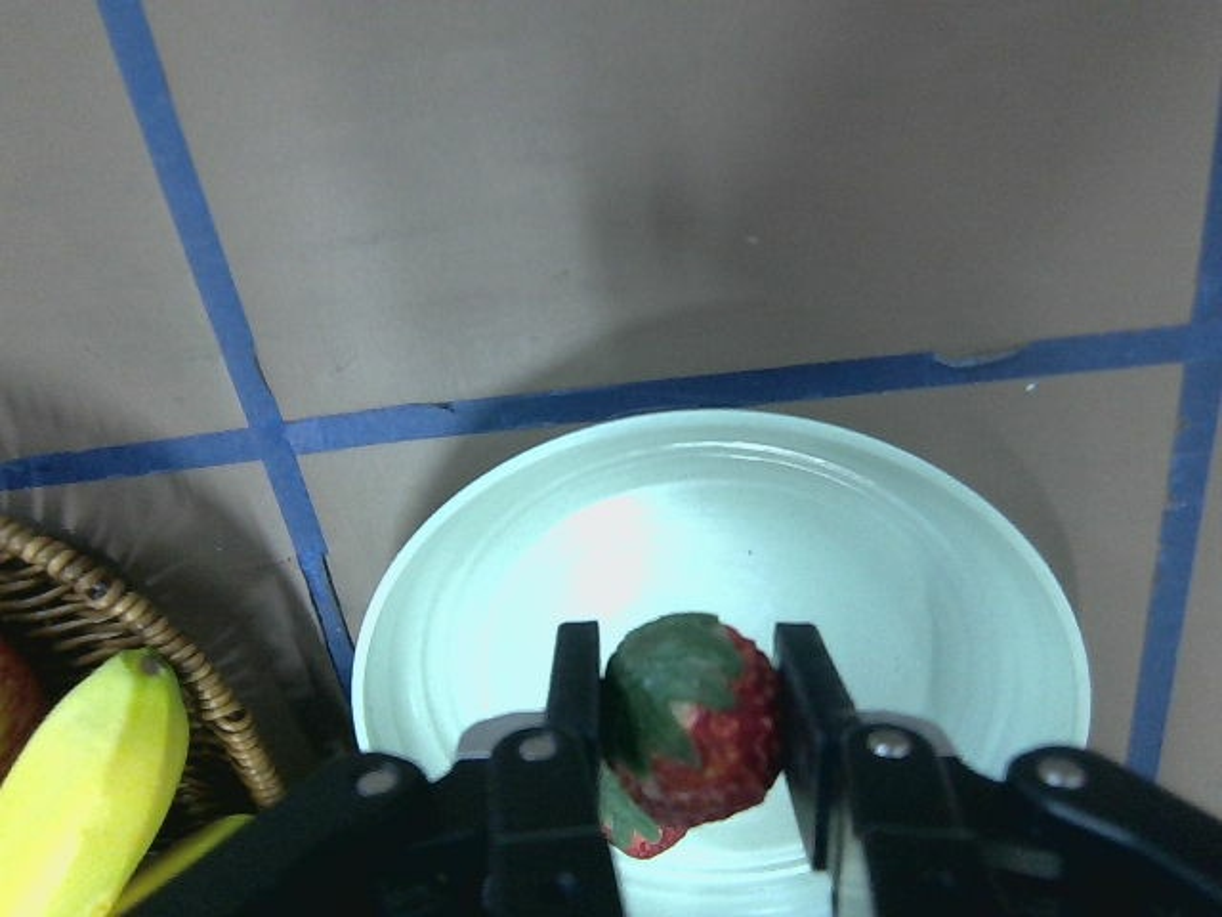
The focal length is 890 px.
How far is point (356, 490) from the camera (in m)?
0.25
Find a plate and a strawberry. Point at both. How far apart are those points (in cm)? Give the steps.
Plate: pixel (919, 614), depth ≈ 24.2 cm
Strawberry: pixel (686, 728), depth ≈ 12.7 cm
Offset in the image plane ≈ 7.1 cm
Depth offset = 24.2 - 12.7 = 11.5 cm
Distance = sqrt(offset in the image plane^2 + depth offset^2) = sqrt(7.1^2 + 11.5^2) = 13.5 cm
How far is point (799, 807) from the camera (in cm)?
13.4
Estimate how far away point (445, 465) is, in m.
0.24
